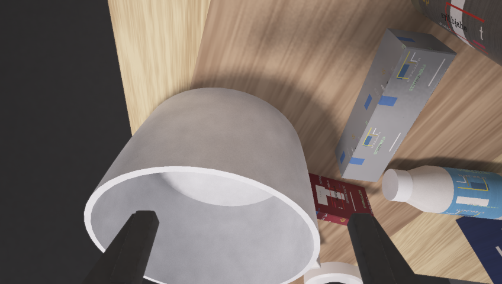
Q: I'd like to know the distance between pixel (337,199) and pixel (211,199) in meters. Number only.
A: 0.14
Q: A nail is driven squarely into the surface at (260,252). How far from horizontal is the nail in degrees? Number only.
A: 2
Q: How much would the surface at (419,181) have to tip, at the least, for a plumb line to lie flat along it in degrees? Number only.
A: 21
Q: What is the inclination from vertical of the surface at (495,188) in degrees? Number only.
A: 27
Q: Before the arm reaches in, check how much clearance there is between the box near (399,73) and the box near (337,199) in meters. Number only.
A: 0.04
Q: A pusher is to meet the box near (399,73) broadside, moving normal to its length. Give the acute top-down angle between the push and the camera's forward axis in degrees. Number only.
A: 83
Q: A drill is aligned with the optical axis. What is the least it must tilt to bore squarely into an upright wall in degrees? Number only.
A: 50
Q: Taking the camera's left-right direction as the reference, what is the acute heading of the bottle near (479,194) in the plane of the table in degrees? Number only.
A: 5
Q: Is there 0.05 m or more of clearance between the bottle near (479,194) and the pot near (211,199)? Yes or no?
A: Yes
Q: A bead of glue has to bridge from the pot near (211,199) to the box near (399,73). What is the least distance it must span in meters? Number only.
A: 0.03
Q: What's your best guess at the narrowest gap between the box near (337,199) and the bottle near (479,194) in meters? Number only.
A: 0.02
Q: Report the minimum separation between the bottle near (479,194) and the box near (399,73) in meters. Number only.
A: 0.02
